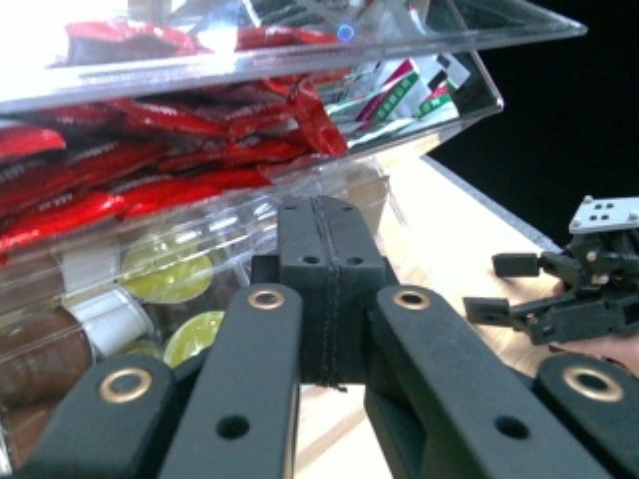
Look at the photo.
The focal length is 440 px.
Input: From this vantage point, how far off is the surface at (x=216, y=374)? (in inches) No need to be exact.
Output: approx. 2 inches
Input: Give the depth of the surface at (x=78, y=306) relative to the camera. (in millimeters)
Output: approx. 206 millimeters
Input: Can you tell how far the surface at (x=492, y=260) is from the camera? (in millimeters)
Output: approx. 454 millimeters
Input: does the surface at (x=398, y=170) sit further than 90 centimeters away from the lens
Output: no
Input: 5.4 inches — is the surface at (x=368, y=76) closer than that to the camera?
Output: no
